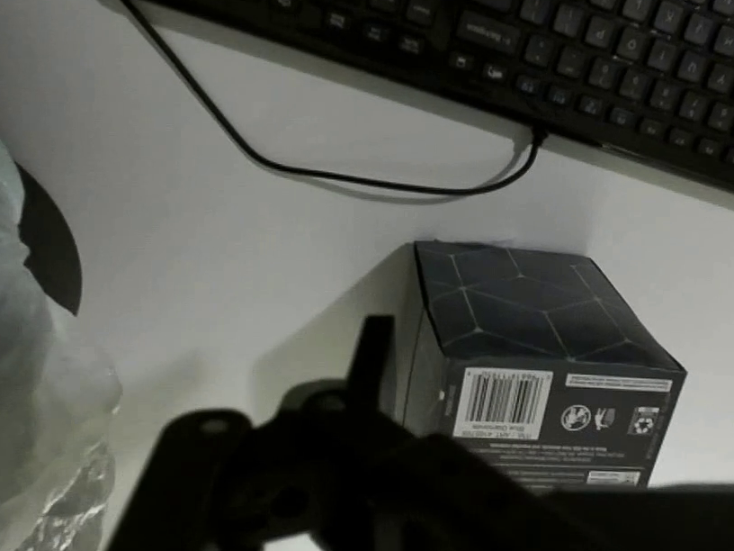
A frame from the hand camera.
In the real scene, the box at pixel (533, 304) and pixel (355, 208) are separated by 4.8 in, point to point.
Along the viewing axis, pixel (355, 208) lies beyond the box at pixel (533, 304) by 2.5 in.
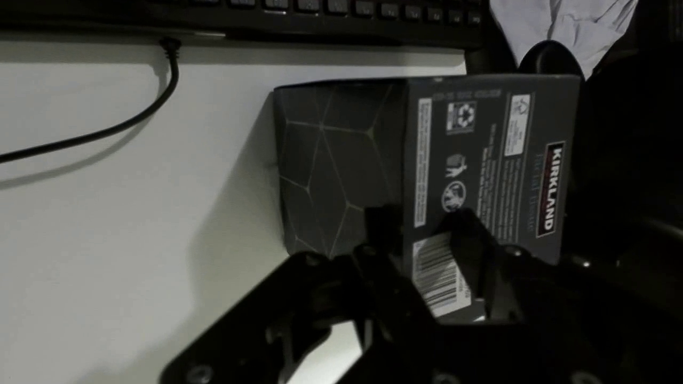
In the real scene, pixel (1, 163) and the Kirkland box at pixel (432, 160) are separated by 8.0 in, point to point.
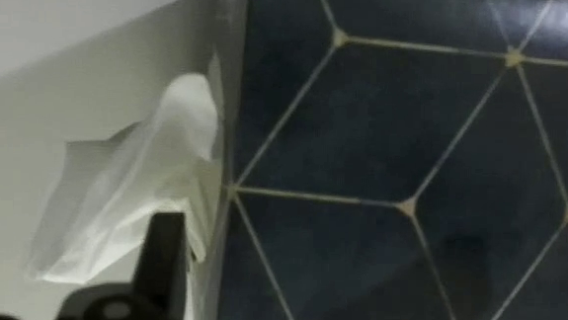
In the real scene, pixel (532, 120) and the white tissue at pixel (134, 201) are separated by 3.8 in, point to point.
